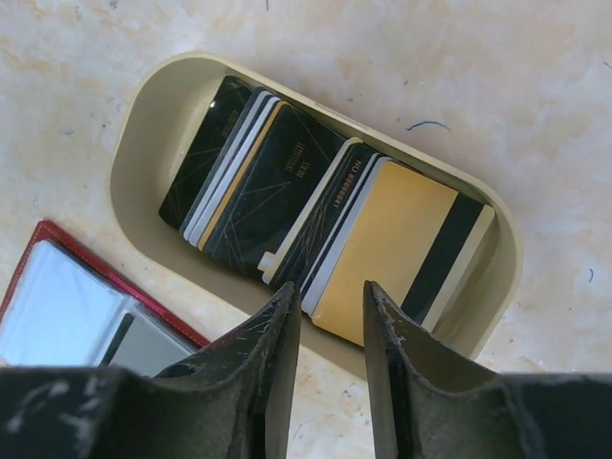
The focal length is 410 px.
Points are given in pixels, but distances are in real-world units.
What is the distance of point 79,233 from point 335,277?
0.570 feet

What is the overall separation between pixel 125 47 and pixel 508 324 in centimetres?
25.8

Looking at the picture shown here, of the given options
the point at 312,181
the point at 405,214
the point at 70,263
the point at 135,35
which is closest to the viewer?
the point at 405,214

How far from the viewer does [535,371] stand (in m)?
0.200

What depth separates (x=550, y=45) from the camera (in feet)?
0.589

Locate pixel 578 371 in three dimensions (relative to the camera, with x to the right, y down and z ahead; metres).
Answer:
(0.136, 0.071, 0.193)

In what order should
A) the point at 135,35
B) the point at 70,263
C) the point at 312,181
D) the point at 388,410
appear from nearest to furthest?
the point at 388,410 → the point at 312,181 → the point at 135,35 → the point at 70,263

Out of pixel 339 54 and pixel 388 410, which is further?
pixel 339 54

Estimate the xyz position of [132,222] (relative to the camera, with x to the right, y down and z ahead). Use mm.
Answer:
(-86, -4, 214)

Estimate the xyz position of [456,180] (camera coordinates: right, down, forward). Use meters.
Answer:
(0.067, -0.022, 0.178)

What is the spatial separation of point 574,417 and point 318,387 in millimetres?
220

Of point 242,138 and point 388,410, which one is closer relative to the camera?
point 388,410

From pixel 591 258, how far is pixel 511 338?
0.055 meters

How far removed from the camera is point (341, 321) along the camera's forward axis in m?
0.196

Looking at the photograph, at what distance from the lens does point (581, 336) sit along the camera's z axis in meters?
0.191

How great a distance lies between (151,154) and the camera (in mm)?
218

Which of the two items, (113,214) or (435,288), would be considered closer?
(435,288)

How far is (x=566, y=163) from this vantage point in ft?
0.603

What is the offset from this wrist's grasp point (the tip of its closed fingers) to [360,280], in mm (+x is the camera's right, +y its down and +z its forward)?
(16, 2, 43)

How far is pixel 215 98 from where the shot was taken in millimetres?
215

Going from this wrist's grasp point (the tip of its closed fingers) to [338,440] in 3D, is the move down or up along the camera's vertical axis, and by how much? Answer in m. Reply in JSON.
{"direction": "down", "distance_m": 0.101}

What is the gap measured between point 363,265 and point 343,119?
0.066 m

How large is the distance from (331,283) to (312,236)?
0.025 meters

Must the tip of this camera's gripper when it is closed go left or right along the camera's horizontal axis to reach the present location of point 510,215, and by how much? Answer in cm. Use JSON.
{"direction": "right", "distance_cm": 7.0}

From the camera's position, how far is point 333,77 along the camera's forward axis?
21.1 cm

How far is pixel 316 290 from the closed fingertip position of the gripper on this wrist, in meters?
0.053

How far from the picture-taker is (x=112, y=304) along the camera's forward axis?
25.9 cm
